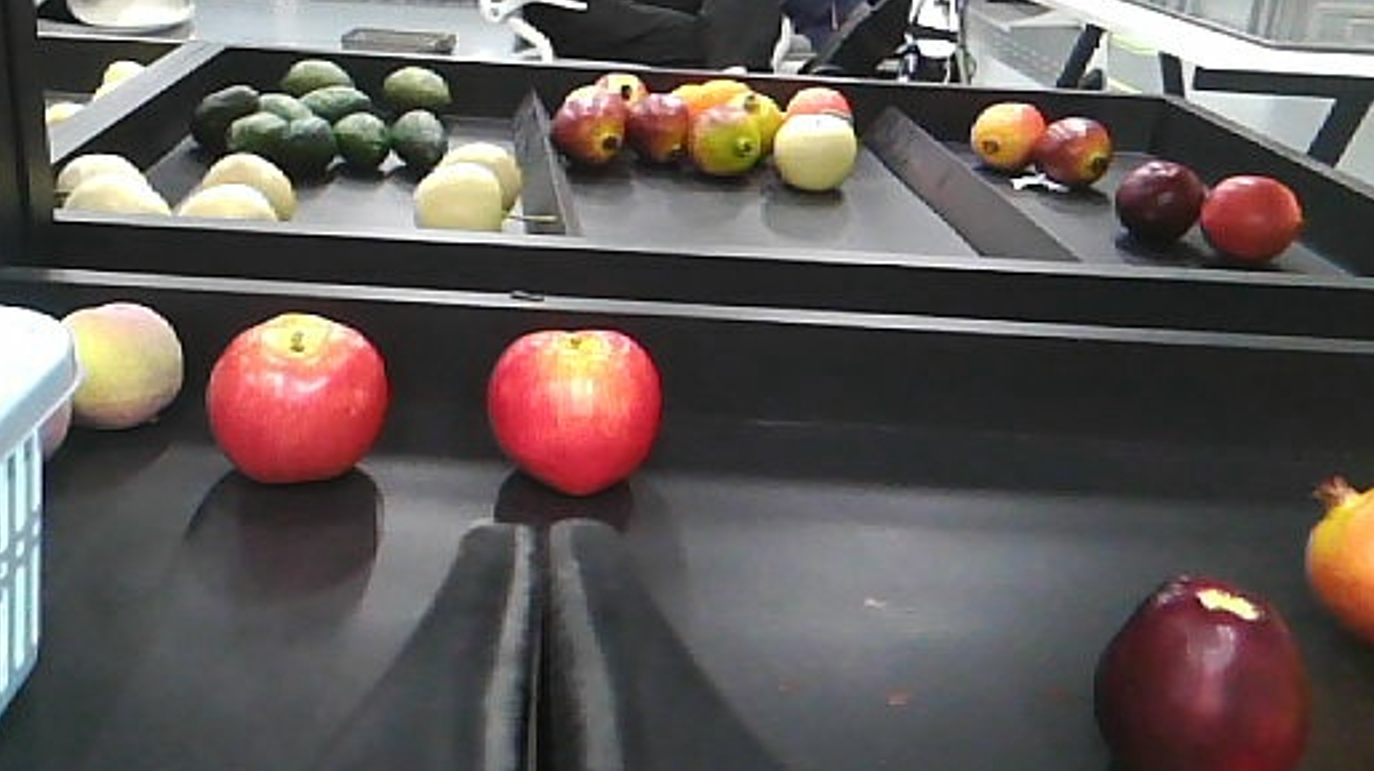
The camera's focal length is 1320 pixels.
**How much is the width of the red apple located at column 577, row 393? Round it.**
10 cm

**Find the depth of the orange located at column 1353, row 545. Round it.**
62 cm

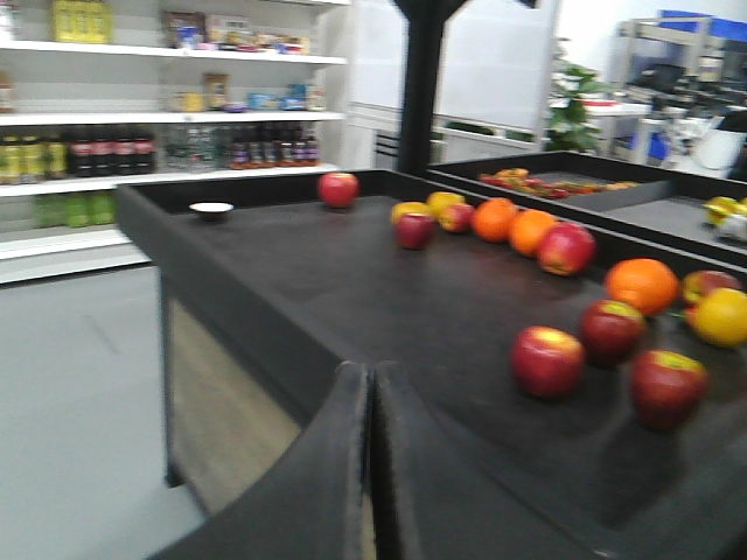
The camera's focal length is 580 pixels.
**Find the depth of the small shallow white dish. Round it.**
106 cm

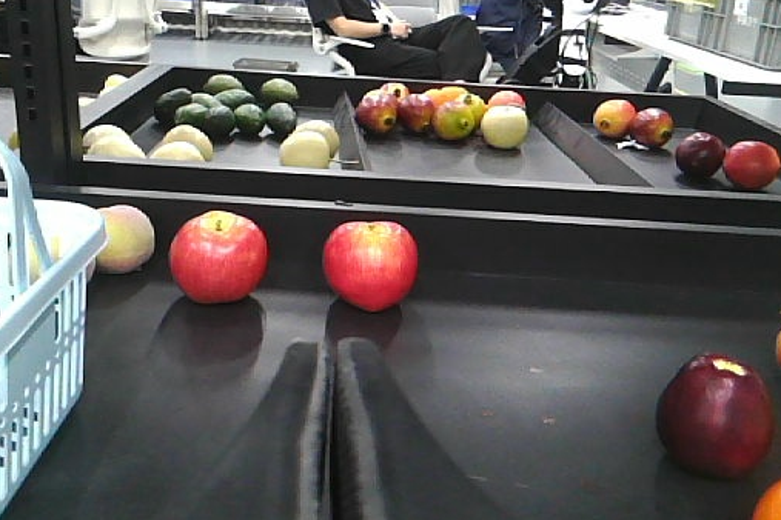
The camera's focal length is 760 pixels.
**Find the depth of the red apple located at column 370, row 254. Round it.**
75 cm

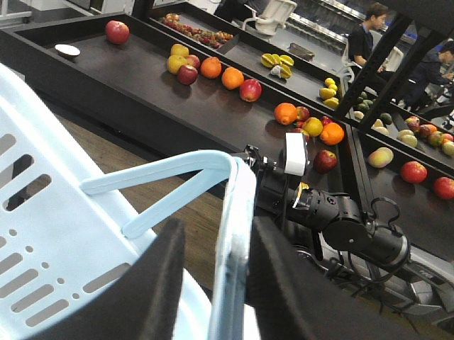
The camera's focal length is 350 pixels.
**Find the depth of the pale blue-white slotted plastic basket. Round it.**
25 cm

